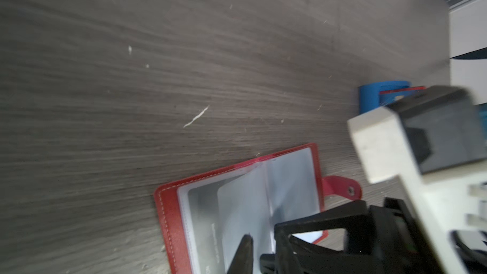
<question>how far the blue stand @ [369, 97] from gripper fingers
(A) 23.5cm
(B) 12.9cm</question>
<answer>(A) 23.5cm</answer>
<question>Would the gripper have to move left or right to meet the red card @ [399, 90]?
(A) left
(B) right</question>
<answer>(B) right</answer>
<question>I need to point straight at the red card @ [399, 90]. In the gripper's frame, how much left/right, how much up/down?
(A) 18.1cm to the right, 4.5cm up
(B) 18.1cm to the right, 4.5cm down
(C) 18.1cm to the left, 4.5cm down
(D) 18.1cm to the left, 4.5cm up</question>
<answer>(A) 18.1cm to the right, 4.5cm up</answer>
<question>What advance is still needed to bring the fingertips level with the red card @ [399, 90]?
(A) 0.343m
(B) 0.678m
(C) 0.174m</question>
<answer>(C) 0.174m</answer>
